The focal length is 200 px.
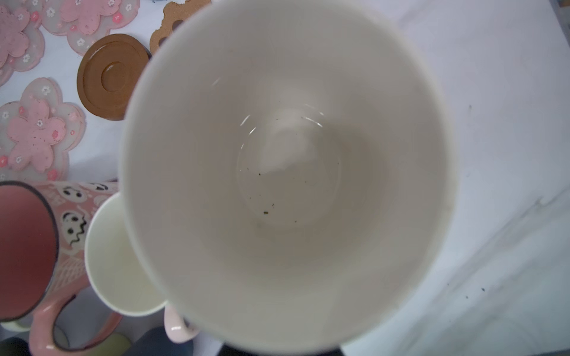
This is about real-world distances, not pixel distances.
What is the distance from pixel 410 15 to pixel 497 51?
0.320ft

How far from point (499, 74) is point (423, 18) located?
98 millimetres

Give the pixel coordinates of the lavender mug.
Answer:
(286, 172)

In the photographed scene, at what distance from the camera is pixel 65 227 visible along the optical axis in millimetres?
135

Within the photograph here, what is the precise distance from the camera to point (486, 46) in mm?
216

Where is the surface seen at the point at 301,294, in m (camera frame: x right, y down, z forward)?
(0.009, 0.044, 0.074)

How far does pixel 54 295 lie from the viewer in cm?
13.5

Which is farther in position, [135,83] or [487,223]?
[135,83]

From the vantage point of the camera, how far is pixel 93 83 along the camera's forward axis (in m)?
0.27

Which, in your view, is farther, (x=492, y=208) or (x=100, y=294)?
(x=492, y=208)

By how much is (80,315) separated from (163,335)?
0.14 metres

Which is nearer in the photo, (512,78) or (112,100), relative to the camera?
(512,78)

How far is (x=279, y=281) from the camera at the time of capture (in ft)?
0.27

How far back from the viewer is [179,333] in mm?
147

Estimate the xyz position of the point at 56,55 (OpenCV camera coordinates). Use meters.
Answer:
(-0.324, -0.156, 0.292)

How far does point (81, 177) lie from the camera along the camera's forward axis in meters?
0.27

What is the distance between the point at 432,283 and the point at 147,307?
0.845 ft

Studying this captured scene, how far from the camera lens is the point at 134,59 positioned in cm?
26.4
